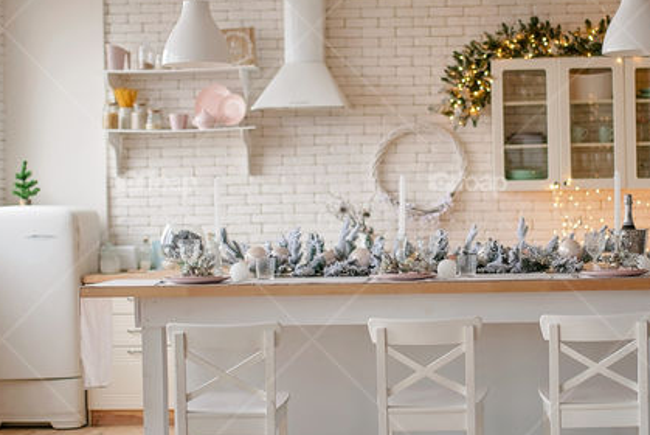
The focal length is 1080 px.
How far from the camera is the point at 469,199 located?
7319mm

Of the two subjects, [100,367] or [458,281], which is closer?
[458,281]

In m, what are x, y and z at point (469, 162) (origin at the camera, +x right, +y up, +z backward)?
(0.99, 0.38, -7.31)

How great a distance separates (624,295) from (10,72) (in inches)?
195

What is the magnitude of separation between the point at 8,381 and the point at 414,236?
8.96ft

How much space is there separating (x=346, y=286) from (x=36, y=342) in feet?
10.5

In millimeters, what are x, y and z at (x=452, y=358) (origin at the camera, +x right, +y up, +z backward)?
(460, -506, -3866)

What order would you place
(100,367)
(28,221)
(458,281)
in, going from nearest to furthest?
(458,281)
(100,367)
(28,221)

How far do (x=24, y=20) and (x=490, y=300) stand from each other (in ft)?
15.2

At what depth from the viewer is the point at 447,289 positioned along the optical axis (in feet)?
13.9

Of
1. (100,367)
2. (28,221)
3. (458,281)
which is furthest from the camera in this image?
(28,221)

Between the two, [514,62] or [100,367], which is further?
[514,62]

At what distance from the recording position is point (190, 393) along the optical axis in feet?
13.4

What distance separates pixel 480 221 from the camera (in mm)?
7331

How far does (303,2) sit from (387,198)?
1418 millimetres

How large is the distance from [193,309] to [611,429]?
71.4 inches

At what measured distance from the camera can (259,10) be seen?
7455mm

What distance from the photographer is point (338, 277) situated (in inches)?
177

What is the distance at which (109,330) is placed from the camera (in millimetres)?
6343

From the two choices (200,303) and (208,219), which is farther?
(208,219)

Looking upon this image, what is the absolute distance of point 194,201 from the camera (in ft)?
24.8

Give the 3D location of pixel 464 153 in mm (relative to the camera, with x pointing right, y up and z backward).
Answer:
(953, 439, -7299)

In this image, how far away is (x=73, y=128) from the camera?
761 cm
